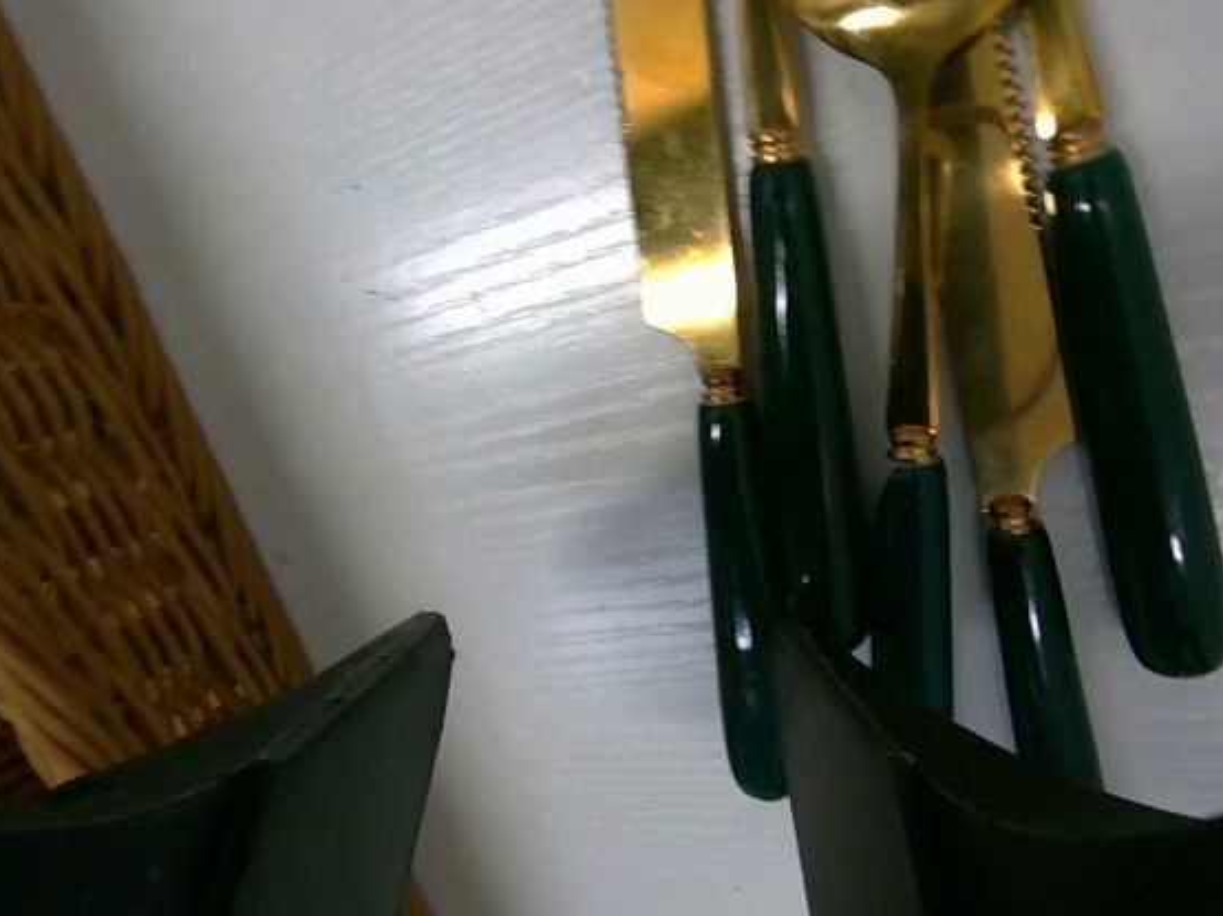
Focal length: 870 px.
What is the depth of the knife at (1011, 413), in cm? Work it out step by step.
Actual size ≈ 1.5 cm
Opposite edges: (966, 421), (1068, 404)
Size in pixels = √((1068 − 966)² + (421 − 404)²) = 103 px
Distance from the camera = focal length × actual size ÷ size in pixels = 870 × 1.5 ÷ 103 = 12.7 cm
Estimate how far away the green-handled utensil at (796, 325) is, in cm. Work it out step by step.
Actual size ≈ 1.2 cm
Opposite edges: (759, 331), (836, 320)
Size in pixels = √((836 − 759)² + (331 − 320)²) = 78 px
Distance from the camera = focal length × actual size ÷ size in pixels = 870 × 1.2 ÷ 78 = 13.4 cm
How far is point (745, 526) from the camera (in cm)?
14.8
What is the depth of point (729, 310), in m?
0.142
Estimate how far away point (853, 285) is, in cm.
13.6
